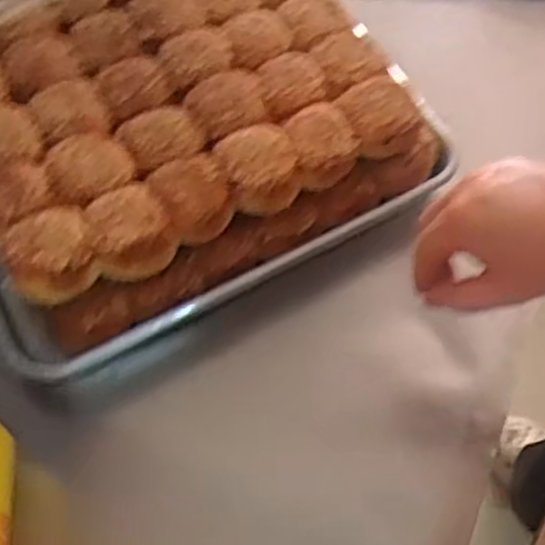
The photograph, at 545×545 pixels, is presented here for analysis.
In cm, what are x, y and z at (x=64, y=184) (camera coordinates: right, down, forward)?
(-15.8, -6.7, 58.1)

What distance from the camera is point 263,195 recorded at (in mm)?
565

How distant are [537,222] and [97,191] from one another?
0.32 m

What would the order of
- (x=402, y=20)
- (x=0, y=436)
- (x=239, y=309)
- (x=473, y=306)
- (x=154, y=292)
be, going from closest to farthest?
(x=473, y=306), (x=0, y=436), (x=154, y=292), (x=239, y=309), (x=402, y=20)

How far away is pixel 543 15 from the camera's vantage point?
0.84m

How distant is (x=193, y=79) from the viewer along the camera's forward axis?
62.4 centimetres

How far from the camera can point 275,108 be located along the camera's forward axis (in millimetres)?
606

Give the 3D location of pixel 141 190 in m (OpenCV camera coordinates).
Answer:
(-0.099, -0.062, 0.576)

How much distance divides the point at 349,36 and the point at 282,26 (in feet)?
0.19

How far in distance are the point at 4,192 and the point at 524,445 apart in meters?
1.01

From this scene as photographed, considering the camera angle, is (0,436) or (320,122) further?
(320,122)

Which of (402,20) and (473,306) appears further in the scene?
(402,20)

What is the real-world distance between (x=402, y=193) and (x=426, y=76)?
32.0cm

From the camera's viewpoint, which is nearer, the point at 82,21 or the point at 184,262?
the point at 184,262

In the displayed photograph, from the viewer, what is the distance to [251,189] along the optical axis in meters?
0.56

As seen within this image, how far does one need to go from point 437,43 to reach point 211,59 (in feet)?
1.09

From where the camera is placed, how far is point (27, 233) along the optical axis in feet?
1.82

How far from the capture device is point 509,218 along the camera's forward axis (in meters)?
0.43

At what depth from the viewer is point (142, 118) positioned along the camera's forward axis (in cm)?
61.1

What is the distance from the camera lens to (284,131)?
58.6cm

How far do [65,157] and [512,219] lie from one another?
343mm

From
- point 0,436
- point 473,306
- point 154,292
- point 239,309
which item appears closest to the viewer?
point 473,306

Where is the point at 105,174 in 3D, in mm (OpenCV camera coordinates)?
(-127, -75, 583)
